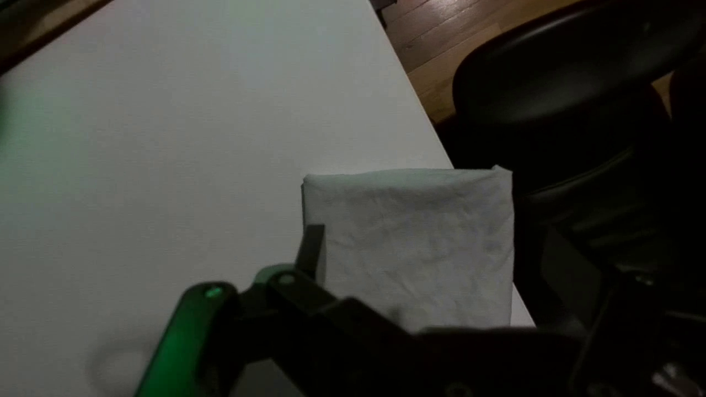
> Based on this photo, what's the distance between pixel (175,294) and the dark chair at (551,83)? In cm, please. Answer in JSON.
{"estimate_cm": 42.2}
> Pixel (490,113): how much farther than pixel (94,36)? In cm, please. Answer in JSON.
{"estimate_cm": 6.4}
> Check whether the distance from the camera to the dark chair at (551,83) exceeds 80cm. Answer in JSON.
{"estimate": false}
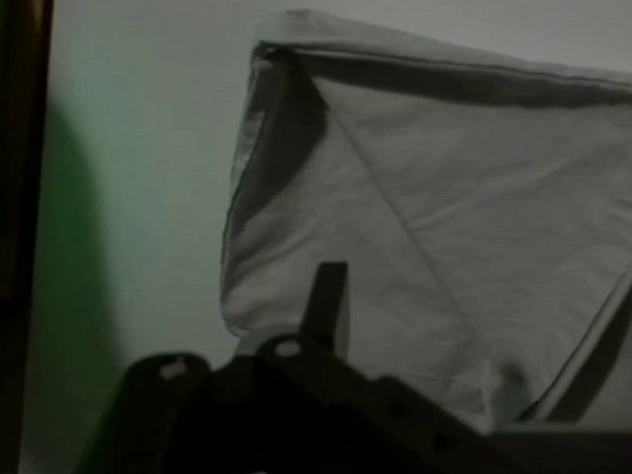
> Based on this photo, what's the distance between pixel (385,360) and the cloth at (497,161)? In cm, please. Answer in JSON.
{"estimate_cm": 10.2}
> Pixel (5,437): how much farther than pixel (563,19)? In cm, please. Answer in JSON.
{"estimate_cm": 52.6}
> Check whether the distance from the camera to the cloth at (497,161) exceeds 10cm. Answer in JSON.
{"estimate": true}
